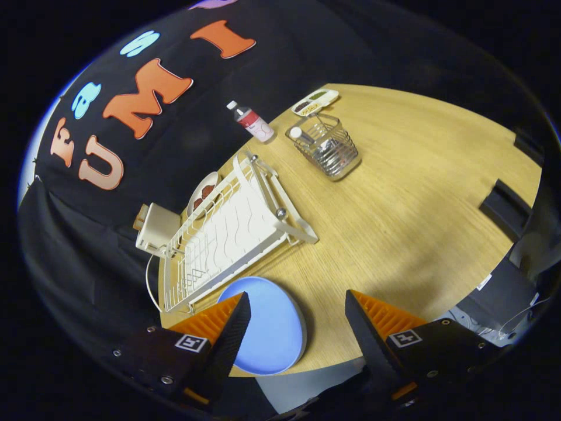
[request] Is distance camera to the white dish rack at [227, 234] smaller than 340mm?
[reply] no
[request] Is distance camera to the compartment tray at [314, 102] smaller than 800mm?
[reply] yes
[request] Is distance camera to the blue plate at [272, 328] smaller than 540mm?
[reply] yes
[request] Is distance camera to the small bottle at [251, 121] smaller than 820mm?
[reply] yes
